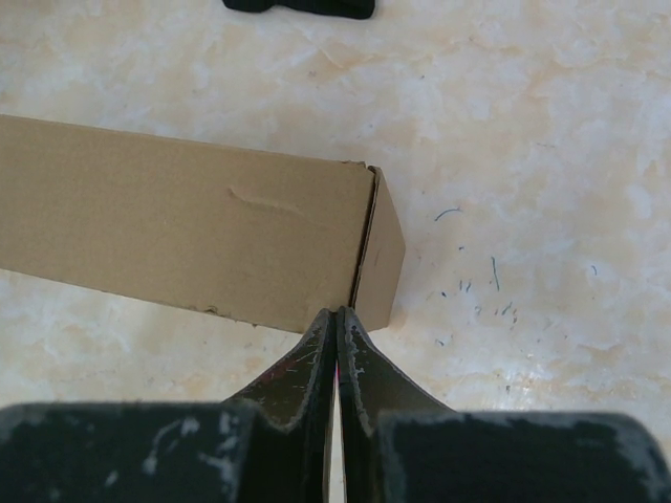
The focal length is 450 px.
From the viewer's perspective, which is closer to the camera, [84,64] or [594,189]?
[594,189]

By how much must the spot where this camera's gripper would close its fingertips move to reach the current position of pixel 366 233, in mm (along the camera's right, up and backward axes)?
(10, 28, -4)

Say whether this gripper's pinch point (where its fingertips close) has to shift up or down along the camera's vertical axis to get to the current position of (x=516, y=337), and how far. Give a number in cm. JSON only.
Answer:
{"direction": "down", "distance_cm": 3.8}

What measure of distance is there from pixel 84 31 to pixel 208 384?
33.0 centimetres

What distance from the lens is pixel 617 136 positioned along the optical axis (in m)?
0.313

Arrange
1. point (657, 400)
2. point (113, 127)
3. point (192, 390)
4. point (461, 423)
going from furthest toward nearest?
point (113, 127) > point (192, 390) > point (657, 400) > point (461, 423)

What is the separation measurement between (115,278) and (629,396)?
31.2cm

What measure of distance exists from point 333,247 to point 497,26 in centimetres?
28.1

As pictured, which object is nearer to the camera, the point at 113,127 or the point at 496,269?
the point at 496,269

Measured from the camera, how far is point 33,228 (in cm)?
17.5

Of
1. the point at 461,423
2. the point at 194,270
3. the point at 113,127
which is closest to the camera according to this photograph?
the point at 461,423

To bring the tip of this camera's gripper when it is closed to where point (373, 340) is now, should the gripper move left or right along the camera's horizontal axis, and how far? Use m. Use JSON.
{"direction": "right", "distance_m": 0.027}

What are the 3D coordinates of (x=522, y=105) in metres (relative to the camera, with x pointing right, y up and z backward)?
(0.138, 0.107, -0.328)

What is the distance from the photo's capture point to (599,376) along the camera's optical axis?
0.966 ft

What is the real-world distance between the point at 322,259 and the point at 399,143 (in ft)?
0.699

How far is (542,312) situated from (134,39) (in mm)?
401

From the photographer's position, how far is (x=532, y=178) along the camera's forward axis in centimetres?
32.0

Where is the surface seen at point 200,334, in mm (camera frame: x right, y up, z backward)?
(-103, -64, -350)

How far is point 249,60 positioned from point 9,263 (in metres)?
0.262

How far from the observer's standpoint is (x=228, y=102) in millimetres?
373

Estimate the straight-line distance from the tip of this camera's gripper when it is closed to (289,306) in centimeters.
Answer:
1.7

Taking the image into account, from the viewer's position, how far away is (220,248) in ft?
0.524

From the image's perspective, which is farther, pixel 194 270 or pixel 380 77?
pixel 380 77

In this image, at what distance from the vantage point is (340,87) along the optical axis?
1.170ft

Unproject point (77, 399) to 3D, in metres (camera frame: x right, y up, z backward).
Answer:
(-0.205, -0.118, -0.362)

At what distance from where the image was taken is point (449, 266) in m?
0.323

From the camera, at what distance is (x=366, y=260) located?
0.519 feet
